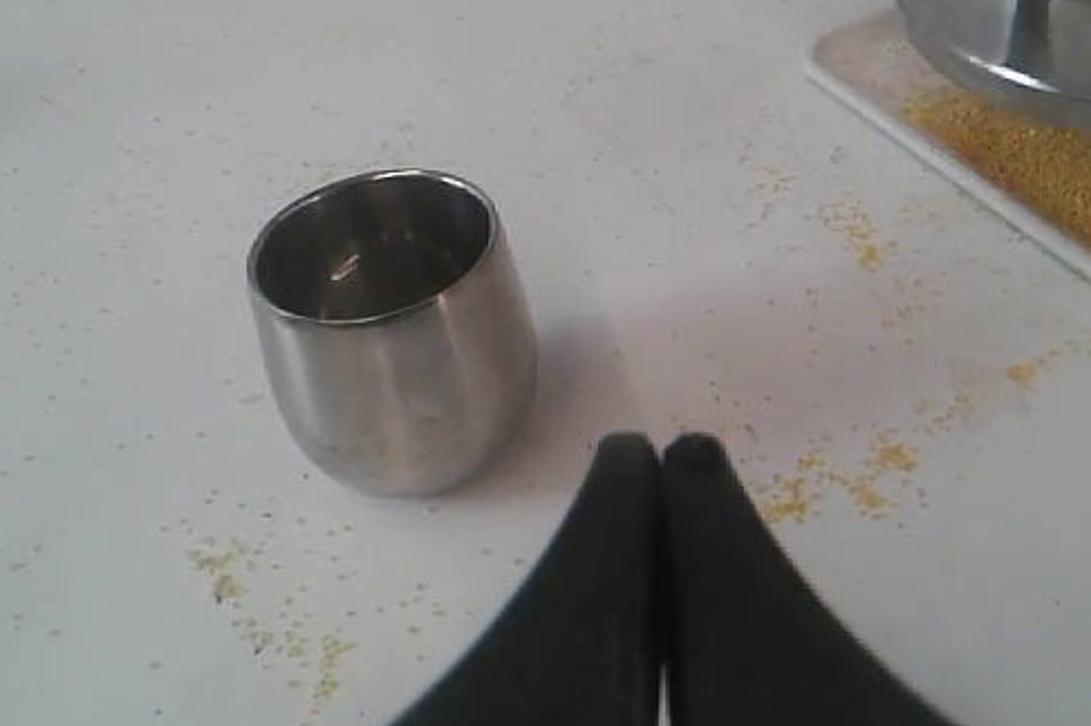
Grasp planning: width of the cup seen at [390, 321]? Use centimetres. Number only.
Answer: 6.8
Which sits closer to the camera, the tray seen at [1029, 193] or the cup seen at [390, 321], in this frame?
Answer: cup
